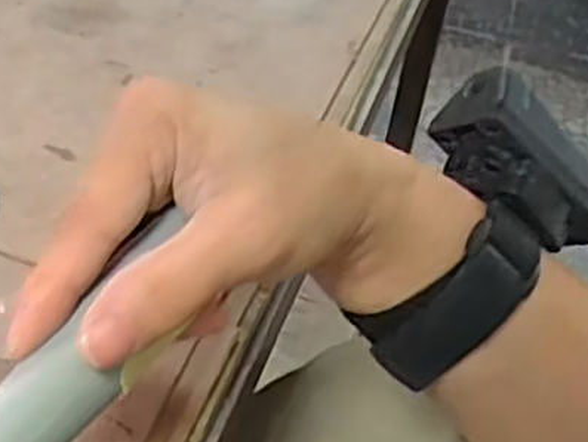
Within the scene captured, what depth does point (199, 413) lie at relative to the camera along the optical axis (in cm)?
33.6

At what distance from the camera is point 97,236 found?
0.260m

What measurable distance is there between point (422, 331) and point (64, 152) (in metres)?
0.192

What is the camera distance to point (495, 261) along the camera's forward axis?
31.9cm

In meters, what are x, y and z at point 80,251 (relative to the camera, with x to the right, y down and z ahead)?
(-0.060, 0.009, 0.257)

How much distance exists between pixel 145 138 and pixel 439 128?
0.406 ft

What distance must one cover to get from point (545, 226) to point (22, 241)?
0.201 m

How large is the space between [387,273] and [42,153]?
18.7 centimetres

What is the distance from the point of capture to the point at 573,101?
5.888ft

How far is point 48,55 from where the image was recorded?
48.8 cm

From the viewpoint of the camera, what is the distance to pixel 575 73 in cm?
186.3

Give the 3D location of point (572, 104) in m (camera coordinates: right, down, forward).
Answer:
(0.500, -0.214, 1.786)

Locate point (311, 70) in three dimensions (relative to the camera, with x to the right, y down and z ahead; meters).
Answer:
(0.009, -0.081, 0.503)

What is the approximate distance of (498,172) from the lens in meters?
0.330

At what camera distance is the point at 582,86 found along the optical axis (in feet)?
5.983

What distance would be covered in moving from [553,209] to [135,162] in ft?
0.492

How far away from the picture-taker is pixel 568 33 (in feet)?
6.316

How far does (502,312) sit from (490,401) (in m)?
0.034
